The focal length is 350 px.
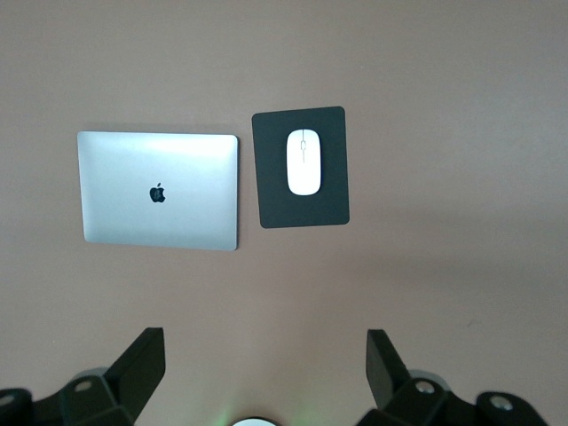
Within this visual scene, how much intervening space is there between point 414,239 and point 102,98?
62.6 cm

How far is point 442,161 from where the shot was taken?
599 millimetres

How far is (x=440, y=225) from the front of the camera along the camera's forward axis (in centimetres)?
61.7

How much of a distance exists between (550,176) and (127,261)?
792 millimetres

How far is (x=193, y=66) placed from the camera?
0.606m

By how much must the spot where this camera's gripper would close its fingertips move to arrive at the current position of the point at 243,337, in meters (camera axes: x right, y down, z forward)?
(-0.076, 0.179, 0.521)

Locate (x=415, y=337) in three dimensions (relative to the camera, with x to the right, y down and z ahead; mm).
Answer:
(247, 232, 656)

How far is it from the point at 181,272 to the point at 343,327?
1.097 feet

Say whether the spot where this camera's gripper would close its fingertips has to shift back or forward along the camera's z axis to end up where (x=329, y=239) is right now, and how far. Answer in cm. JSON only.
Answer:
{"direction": "forward", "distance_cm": 47.4}

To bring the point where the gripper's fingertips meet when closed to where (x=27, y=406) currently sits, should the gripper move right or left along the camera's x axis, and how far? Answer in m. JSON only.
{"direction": "left", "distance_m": 0.064}

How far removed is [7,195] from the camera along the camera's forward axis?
675 millimetres

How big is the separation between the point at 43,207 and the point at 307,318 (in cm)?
56.3

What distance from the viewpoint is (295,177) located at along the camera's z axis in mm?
610

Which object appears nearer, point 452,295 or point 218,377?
point 452,295

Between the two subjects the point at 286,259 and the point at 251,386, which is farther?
the point at 251,386

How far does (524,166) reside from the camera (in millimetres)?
588

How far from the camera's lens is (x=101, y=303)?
2.289ft

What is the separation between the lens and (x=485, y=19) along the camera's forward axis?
557 millimetres

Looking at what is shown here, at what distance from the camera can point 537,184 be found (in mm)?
592

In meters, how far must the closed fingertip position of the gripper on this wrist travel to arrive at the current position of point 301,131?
0.485

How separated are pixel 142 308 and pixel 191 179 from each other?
0.936 feet

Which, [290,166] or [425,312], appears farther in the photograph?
[425,312]

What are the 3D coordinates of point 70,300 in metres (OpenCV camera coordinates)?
(-0.445, 0.172, 0.702)

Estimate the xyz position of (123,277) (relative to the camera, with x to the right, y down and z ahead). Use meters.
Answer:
(-0.326, 0.121, 0.684)

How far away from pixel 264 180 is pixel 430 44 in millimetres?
362
